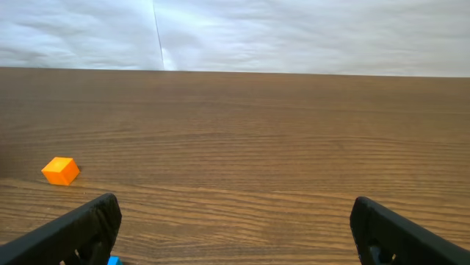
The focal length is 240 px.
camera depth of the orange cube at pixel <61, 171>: 30.7 centimeters
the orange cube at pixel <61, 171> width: 4.0 centimeters
